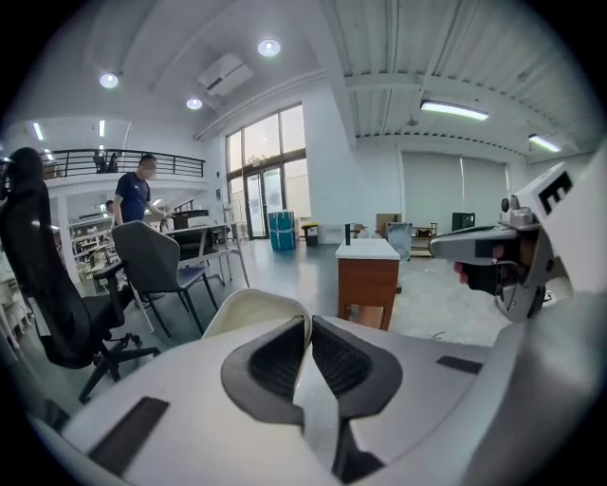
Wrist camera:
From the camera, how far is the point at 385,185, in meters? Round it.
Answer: Roughly 3.0 meters.
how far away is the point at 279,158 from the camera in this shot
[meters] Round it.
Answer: Roughly 4.0 meters.
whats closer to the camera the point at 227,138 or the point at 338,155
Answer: The point at 338,155.
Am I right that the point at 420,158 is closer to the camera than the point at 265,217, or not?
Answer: Yes.
